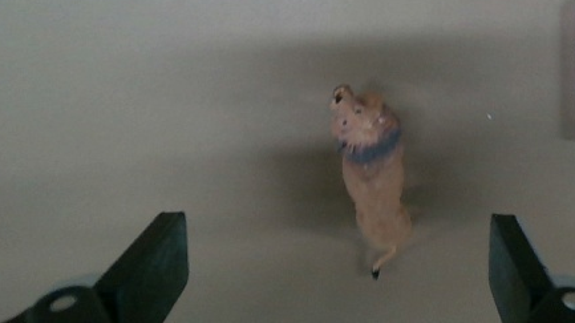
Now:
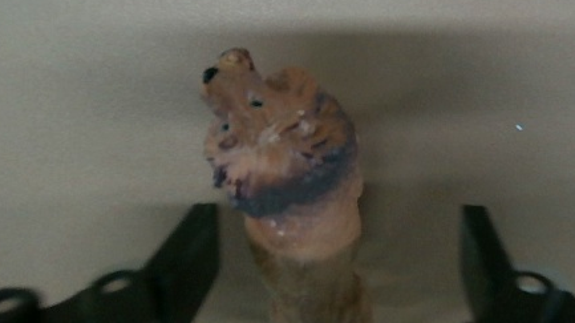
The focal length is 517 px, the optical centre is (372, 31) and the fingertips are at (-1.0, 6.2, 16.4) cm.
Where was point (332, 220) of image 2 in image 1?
[391, 165]
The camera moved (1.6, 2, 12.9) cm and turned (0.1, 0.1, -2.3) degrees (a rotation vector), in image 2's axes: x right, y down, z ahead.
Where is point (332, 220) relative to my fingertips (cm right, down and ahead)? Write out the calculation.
Same point in image 1: (391, 165)
Lens distortion: small
Corrected for the turn = (391, 165) rotated by (-0.1, -0.1, 2.3) degrees = (385, 167)
Shift in x = 385 − 332 = 53 px
Pixels from centre = 385 − 372 = 13 px
Depth = (focal length × move right − pixels from centre × move ahead) ÷ shift = (517 × 1.6 − 13 × 12.9) ÷ 53 = (827.2 − 167.7) ÷ 53 = 659.5 ÷ 53 = 12.4 cm
Right of the camera = (x − centre x) × depth ÷ focal length = (332 − 372) × 12.4 ÷ 517 = -1.0 cm
Down from the camera = (y − centre y) × depth ÷ focal length = (220 − 31) × 12.4 ÷ 517 = 4.5 cm
From the fingertips = (right, down, depth) − fingertips = (-1.0, 4.5, 12.4) − (-1.0, 6.2, 16.4) = (0.0, -1.7, -4.0) cm
Would closing now pinch that exact spot? no
